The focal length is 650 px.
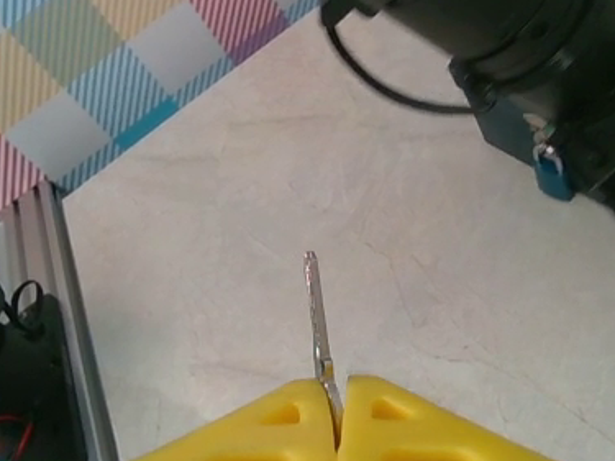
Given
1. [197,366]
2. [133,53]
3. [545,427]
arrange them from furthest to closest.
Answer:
[133,53] → [197,366] → [545,427]

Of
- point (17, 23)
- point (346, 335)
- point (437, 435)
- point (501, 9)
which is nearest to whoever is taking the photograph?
point (437, 435)

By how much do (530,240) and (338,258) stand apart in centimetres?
13.9

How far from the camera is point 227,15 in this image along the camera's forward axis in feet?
2.50

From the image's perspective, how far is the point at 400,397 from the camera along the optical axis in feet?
0.28

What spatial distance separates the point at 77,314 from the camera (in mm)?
589

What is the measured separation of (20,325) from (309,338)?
27.1cm

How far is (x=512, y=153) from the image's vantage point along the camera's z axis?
0.46 meters

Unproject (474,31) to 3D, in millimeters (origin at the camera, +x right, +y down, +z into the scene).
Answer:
(55, -65, 204)

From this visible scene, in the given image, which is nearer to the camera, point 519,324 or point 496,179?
point 519,324

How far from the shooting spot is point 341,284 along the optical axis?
1.519ft

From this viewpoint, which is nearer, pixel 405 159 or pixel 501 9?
pixel 501 9

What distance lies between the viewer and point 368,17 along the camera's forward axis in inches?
8.20

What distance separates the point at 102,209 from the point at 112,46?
193mm

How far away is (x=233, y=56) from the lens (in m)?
0.80

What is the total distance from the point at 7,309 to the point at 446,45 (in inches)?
18.57

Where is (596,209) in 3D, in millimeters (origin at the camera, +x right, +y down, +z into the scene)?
(182, -13, 399)

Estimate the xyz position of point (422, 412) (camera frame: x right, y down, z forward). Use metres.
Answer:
(0.014, 0.022, 0.082)

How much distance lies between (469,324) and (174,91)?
525 mm

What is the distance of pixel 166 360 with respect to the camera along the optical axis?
0.50m

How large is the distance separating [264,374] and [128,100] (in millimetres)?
451

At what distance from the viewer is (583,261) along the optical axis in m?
0.38
